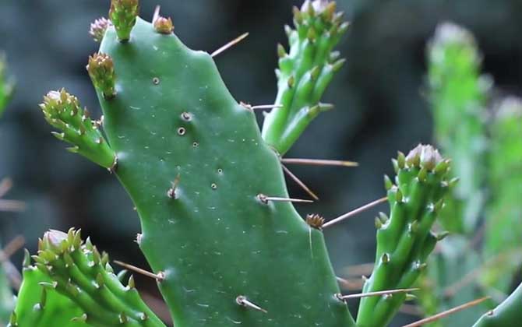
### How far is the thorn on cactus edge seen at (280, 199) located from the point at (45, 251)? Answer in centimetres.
8.2 centimetres

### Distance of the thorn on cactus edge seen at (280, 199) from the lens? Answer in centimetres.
49.6 centimetres

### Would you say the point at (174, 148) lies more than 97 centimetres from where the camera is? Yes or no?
No

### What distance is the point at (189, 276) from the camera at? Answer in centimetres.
49.3 centimetres

